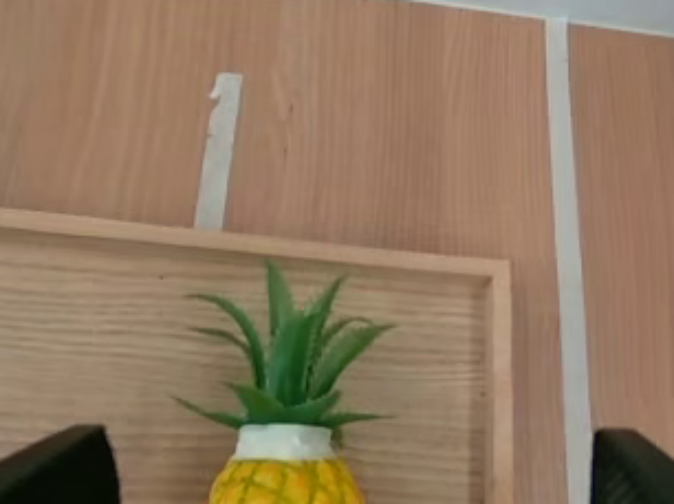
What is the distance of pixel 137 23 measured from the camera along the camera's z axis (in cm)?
42.2

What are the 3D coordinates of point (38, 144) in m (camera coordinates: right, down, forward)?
(-0.130, -0.048, 0.394)

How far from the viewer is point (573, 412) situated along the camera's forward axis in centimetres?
36.1

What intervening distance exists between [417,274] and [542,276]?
0.214 ft

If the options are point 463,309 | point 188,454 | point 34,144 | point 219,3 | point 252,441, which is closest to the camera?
point 252,441

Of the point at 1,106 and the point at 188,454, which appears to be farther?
the point at 1,106

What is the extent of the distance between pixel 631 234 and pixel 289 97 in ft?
0.578

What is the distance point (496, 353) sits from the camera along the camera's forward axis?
0.345 m

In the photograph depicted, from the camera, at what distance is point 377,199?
395 millimetres

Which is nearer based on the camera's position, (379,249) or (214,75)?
(379,249)

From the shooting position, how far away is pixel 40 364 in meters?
0.347

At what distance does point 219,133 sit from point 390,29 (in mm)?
104

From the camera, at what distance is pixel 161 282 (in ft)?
1.191

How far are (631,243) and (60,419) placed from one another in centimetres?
25.9

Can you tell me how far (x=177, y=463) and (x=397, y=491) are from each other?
0.278 feet

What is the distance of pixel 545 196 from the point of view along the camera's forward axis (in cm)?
40.1

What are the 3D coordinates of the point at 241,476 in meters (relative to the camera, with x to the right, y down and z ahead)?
(-0.031, 0.074, 0.289)

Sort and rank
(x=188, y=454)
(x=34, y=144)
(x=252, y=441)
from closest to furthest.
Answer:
(x=252, y=441)
(x=188, y=454)
(x=34, y=144)

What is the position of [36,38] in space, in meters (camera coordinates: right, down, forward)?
(-0.138, -0.100, 0.414)

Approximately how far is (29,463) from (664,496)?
0.070m

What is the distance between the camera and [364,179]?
1.308 feet

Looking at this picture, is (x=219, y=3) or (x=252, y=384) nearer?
(x=252, y=384)

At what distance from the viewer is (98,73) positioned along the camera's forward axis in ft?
1.343
